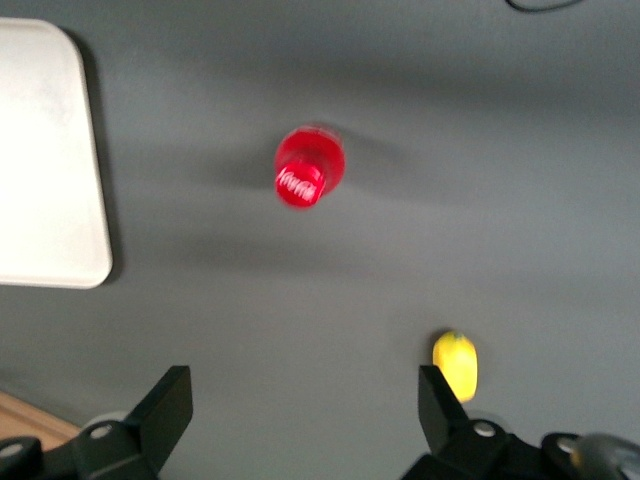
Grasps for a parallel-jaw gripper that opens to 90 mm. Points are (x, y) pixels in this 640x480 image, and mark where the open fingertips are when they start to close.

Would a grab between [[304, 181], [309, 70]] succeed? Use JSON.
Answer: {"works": false, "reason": "finger_hits_object"}

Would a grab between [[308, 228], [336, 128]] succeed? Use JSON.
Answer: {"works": true}

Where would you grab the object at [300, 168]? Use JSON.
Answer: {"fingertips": [[267, 163], [339, 186]]}

